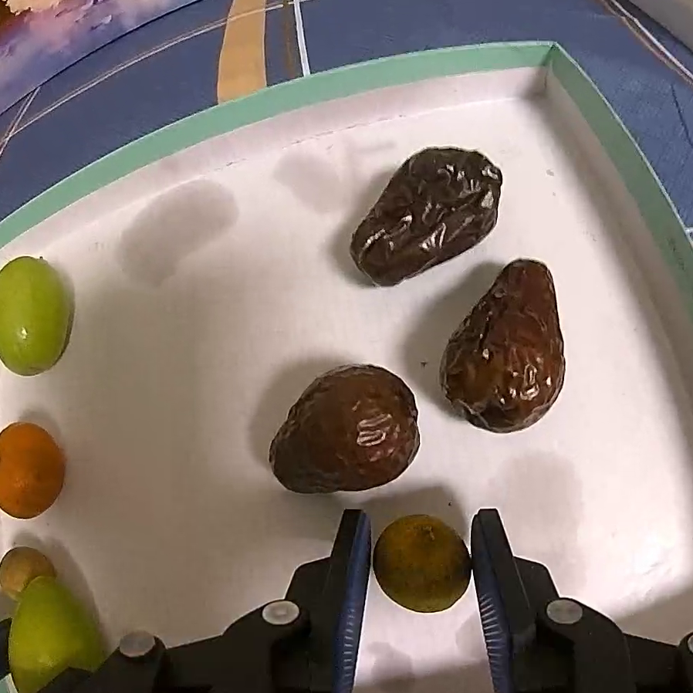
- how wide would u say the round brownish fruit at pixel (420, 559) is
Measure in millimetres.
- 26 mm
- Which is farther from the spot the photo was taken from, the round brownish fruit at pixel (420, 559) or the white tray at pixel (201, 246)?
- The white tray
